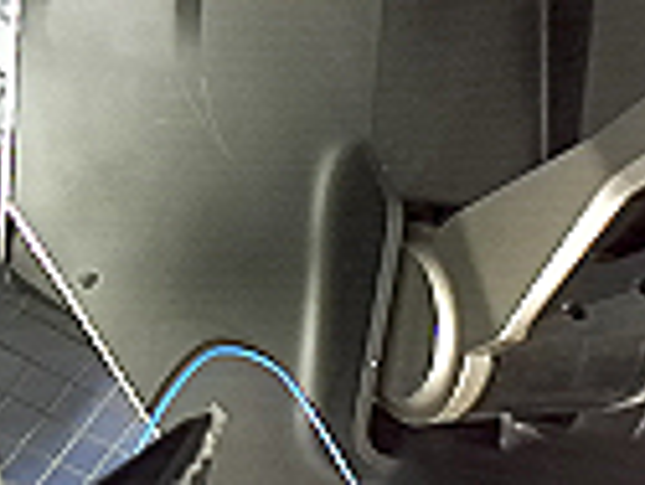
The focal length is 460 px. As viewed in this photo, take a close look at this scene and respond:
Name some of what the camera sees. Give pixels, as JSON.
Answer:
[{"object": "blue cable", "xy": [229, 353]}]

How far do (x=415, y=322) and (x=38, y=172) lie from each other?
23.5 cm

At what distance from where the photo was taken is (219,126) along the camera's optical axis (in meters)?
0.286

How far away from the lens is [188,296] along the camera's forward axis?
283mm

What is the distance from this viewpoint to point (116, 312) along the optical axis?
0.265 metres

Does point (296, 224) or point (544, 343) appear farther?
point (296, 224)

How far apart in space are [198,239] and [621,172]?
21.7 cm

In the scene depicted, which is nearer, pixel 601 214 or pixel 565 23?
pixel 601 214

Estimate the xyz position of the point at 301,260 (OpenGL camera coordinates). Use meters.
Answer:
(-0.015, -0.012, -0.311)

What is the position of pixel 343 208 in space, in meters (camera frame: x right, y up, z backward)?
(0.013, 0.022, -0.307)

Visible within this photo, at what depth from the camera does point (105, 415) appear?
589mm

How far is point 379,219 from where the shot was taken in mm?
291

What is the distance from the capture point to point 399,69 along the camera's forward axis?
1.225 ft

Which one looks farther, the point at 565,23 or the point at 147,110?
the point at 565,23

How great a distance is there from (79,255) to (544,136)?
0.386m

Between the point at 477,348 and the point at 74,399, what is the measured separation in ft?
1.754

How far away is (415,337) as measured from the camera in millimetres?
284

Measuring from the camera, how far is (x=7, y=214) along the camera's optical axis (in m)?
0.239
